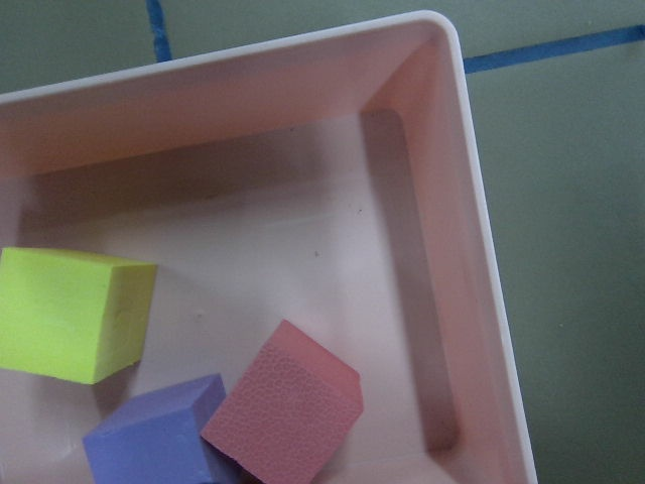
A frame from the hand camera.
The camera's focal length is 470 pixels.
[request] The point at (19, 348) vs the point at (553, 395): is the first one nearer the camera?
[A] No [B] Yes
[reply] B
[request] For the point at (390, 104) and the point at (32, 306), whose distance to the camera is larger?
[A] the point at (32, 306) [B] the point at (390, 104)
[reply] B
